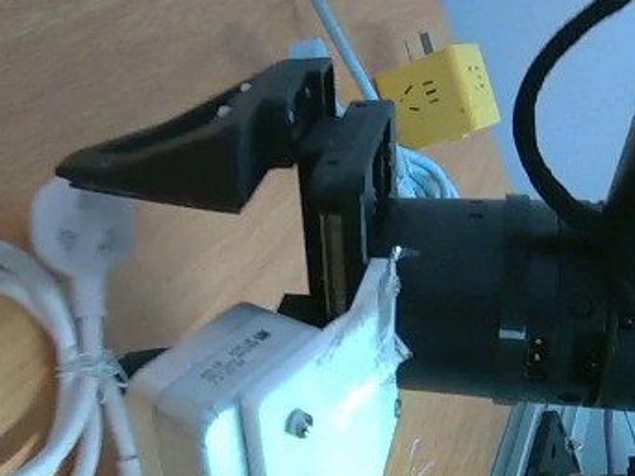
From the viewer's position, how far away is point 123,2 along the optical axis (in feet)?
1.054

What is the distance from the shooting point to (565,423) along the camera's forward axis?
68.8 cm

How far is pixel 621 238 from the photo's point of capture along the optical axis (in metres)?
0.183

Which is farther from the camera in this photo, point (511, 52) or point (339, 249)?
point (511, 52)

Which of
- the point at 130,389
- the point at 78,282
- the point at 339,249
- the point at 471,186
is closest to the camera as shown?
the point at 130,389

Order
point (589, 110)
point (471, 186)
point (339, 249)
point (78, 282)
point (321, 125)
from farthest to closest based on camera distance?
point (589, 110) > point (471, 186) > point (78, 282) > point (321, 125) > point (339, 249)

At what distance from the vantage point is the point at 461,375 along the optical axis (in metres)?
0.207

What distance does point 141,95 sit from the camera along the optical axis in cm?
31.8

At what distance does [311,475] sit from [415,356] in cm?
5.9

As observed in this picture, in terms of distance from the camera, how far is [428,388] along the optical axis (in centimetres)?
21.6

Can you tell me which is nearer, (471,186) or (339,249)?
(339,249)

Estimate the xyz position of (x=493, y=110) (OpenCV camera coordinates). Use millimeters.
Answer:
(121, -89, 538)

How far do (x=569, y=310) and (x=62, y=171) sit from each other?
0.146 metres

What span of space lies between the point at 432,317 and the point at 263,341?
0.205 ft

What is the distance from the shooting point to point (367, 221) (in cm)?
19.0

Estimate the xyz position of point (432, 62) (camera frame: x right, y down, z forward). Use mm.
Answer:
(74, -116, 503)

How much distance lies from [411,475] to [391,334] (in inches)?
11.70

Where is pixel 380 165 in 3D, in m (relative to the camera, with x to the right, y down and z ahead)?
(0.017, -0.020, 0.205)

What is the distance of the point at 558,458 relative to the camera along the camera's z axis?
62.6 cm

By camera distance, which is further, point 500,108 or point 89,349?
point 500,108

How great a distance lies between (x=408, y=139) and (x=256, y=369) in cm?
39.9

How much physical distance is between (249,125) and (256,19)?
252mm

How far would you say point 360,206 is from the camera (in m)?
0.181
